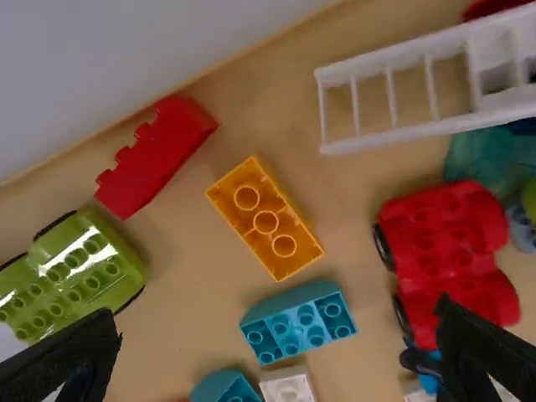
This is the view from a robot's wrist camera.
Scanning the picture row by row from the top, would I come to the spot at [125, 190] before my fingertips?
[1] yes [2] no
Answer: 1
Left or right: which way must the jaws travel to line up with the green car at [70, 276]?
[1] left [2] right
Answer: 1
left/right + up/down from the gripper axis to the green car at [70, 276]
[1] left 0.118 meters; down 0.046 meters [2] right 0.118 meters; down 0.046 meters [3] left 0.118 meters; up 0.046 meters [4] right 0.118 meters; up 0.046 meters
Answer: 1
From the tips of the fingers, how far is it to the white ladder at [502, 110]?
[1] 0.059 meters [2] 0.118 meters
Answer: 2
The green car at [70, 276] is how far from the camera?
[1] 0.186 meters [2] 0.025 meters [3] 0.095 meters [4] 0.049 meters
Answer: 1
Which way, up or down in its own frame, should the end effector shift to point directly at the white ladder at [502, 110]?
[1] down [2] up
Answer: 2
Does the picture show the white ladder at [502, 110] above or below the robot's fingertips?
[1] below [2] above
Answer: 2
